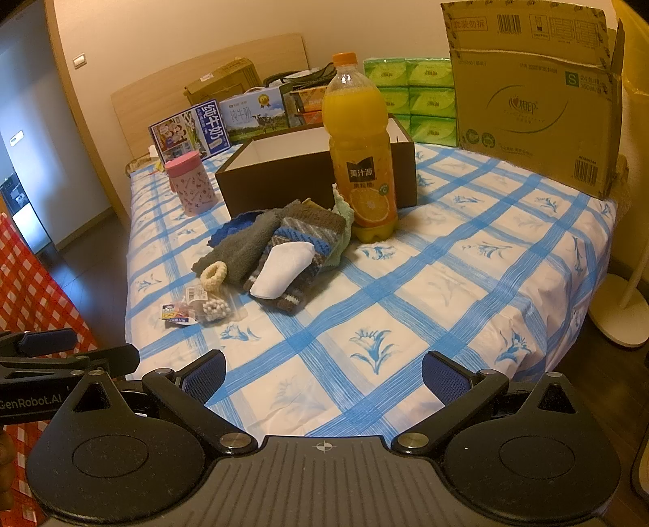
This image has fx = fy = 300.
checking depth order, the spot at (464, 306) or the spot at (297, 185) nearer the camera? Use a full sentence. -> Weighing the spot at (464, 306) against the spot at (297, 185) for camera distance, the nearer is the spot at (464, 306).
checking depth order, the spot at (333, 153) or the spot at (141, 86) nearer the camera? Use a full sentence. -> Weighing the spot at (333, 153) against the spot at (141, 86) for camera distance, the nearer is the spot at (333, 153).
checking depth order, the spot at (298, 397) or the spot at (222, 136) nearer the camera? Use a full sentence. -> Weighing the spot at (298, 397) against the spot at (222, 136) for camera distance, the nearer is the spot at (298, 397).
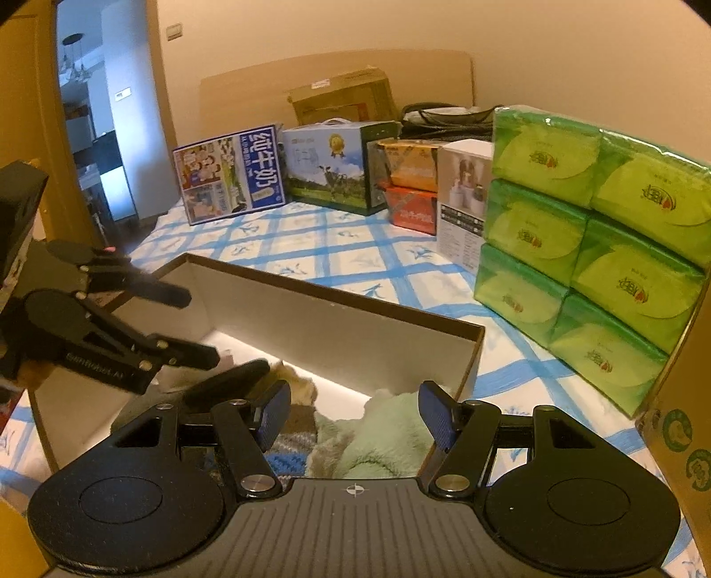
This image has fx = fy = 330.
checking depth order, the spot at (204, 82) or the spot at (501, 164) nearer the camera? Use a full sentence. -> Weighing the spot at (204, 82) against the spot at (501, 164) for camera distance, the nearer is the spot at (501, 164).
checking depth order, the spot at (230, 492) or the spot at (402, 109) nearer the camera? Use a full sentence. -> Weighing the spot at (230, 492) against the spot at (402, 109) for camera distance, the nearer is the spot at (230, 492).
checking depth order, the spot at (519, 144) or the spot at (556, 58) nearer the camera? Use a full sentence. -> Weighing the spot at (519, 144) against the spot at (556, 58) for camera distance, the nearer is the spot at (519, 144).
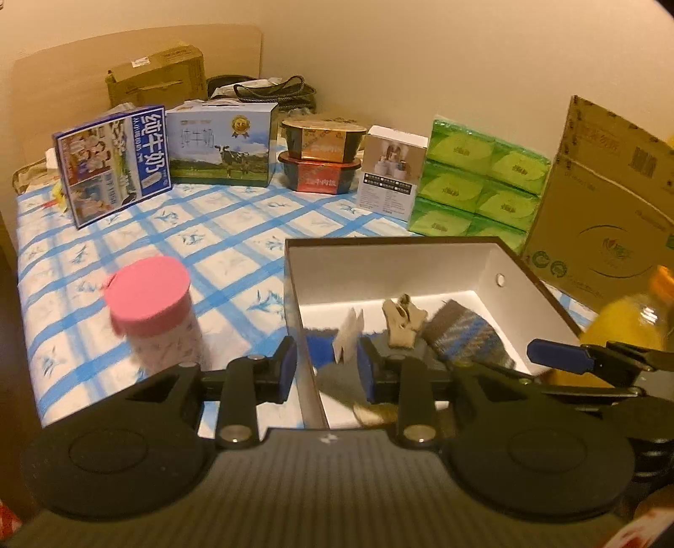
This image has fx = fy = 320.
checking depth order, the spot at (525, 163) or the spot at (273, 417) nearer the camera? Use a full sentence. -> Weighing the spot at (525, 163) against the spot at (273, 417) for camera distance, the nearer is the spot at (273, 417).
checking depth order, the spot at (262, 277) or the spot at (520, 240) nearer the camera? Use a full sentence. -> Weighing the spot at (262, 277) against the spot at (520, 240) for camera distance, the nearer is the spot at (262, 277).
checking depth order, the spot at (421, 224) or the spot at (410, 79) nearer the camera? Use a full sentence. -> Weighing the spot at (421, 224) against the spot at (410, 79) for camera distance, the nearer is the spot at (421, 224).
